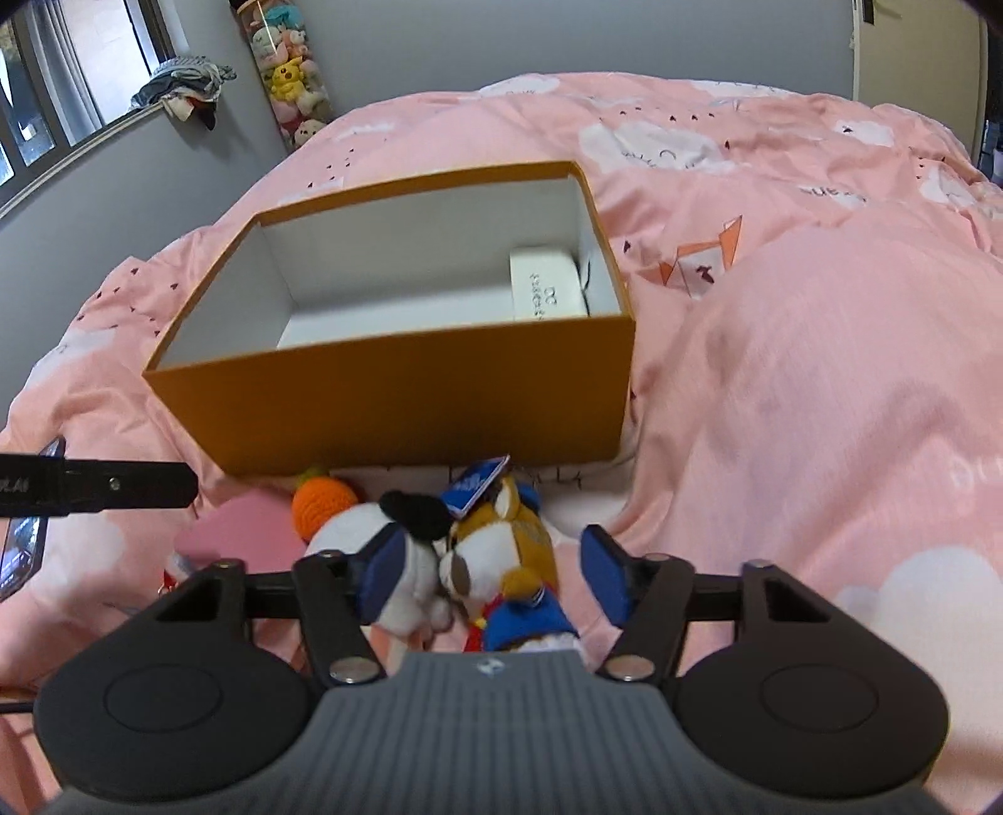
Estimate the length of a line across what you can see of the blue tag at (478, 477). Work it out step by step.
Actual size ~ 3.7 cm
Edge pixels: (448, 510), (498, 457)
Apparent size = sqrt((498 - 448)**2 + (510 - 457)**2) = 73 px
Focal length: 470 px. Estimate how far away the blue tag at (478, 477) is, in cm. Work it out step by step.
Distance from the camera = focal length * actual size / apparent size = 470 * 3.7 / 73 = 23.8 cm
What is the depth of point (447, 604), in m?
0.227
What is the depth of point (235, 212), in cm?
76.0
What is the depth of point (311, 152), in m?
0.882
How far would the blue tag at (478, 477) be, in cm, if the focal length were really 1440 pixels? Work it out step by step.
Distance from the camera = focal length * actual size / apparent size = 1440 * 3.7 / 73 = 73.0 cm
